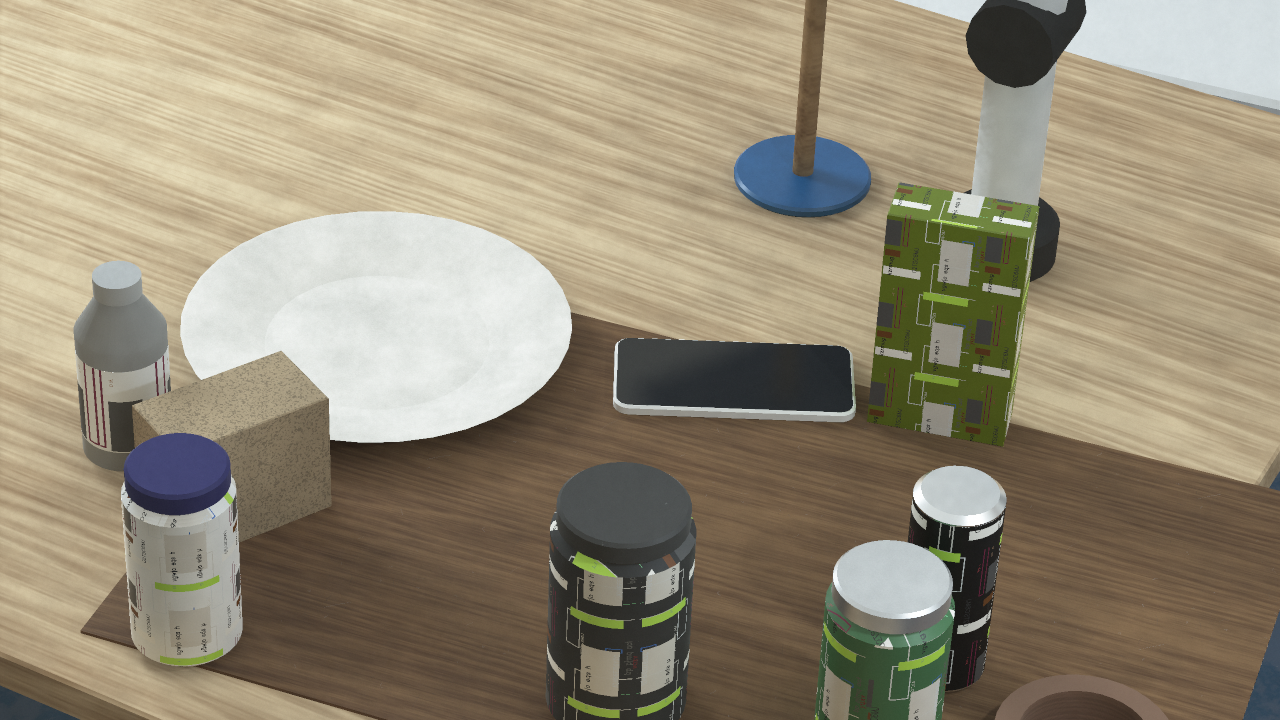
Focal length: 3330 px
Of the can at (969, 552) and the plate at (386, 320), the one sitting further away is the plate.
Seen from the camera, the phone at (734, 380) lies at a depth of 2.17 m.
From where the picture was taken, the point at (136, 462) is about 1.89 m away.
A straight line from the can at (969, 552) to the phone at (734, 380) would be 0.33 m long.
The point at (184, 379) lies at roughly 2.17 m from the camera.
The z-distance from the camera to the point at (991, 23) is 2.17 m.
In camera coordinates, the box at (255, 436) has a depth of 2.00 m.
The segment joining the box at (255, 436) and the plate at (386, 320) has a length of 0.24 m.
